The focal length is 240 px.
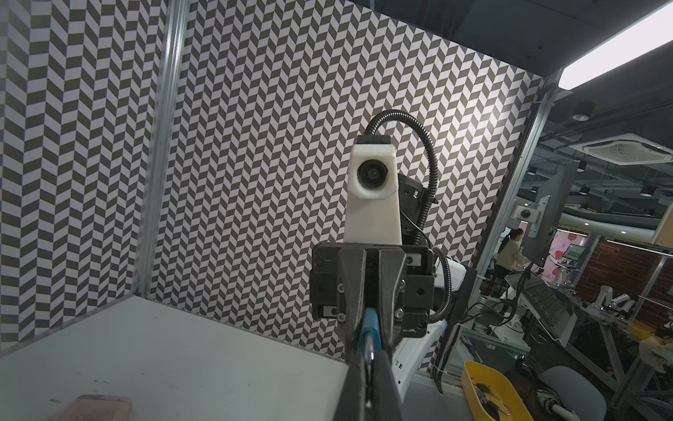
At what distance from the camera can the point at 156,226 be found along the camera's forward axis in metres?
0.73

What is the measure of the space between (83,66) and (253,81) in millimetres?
325

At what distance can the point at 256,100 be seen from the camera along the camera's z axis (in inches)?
26.41

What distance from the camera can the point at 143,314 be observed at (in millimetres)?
657

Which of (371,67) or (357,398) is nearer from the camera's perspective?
(357,398)

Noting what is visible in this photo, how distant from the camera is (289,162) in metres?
0.70

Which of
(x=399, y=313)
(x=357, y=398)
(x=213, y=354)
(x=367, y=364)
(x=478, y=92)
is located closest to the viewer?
(x=357, y=398)

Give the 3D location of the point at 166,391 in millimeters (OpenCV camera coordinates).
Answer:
(-418, 313, 493)

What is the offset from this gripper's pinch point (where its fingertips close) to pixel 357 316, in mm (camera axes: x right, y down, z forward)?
(-3, -10, 28)

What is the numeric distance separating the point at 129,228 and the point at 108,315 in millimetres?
221

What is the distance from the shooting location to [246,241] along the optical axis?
29.46 inches

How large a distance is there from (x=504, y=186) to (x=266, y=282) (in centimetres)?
79.0

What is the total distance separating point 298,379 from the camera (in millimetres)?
625

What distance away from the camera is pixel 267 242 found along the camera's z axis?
0.75 m

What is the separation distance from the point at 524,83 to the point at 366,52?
17.28 inches

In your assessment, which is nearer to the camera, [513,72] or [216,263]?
[513,72]

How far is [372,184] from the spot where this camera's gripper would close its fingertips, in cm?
10.8

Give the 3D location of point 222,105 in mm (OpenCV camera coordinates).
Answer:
(-406, -339, 673)

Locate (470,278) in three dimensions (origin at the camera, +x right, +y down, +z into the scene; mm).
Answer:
(238, 97, 531)

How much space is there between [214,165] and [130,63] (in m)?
0.26

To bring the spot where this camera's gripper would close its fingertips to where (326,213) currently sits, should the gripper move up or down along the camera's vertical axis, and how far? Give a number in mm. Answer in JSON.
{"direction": "up", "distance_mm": 102}

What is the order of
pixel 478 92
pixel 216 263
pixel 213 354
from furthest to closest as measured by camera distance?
pixel 216 263, pixel 478 92, pixel 213 354

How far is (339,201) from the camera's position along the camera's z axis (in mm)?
723

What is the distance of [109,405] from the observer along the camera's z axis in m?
0.39

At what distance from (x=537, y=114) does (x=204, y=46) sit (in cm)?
91.8

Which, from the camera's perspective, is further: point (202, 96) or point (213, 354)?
point (202, 96)

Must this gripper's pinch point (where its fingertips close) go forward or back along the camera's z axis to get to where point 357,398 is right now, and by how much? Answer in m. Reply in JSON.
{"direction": "back", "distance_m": 0.027}
